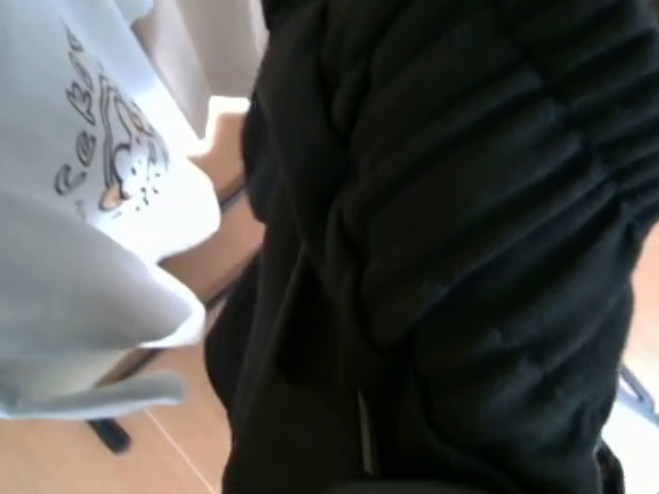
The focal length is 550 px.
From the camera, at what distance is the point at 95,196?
1.680ft

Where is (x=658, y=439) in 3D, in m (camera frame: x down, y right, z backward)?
(0.362, 0.618, -1.024)

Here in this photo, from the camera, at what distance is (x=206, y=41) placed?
106.7 cm

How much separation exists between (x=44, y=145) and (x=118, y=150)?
132mm

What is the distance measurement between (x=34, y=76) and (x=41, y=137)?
0.142 ft

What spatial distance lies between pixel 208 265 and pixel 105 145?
768 millimetres

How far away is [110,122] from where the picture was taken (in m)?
0.519

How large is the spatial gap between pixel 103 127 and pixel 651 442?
1082 mm

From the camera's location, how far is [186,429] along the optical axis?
127.9 centimetres

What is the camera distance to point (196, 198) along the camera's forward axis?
84.0 cm

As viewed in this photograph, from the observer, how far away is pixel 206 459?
4.150ft

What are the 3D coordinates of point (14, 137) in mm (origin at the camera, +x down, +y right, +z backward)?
(-74, -214, -368)

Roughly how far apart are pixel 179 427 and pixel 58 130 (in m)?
1.011

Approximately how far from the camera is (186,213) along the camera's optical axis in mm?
804

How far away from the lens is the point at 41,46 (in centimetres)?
41.0

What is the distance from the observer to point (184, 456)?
126.7 cm

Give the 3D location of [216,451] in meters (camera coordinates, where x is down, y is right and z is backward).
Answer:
(0.470, -0.262, -1.264)

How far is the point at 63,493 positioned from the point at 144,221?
92.7 cm
